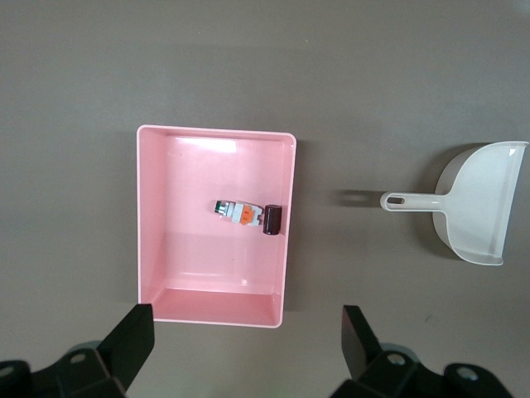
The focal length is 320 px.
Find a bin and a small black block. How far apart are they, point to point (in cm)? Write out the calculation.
Bin: pixel (153, 233), depth ≈ 56.4 cm
Small black block: pixel (272, 219), depth ≈ 58.1 cm
Gap in the image plane ≈ 21.0 cm
Depth gap = 58.1 - 56.4 = 1.7 cm
Total distance = √(gap in the image plane² + depth gap²) = √(21.0² + 1.7²) = 21.1 cm
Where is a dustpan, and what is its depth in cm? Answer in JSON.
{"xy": [480, 203], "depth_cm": 60.0}
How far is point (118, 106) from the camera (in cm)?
57.3
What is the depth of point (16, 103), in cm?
56.9
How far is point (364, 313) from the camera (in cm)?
64.7
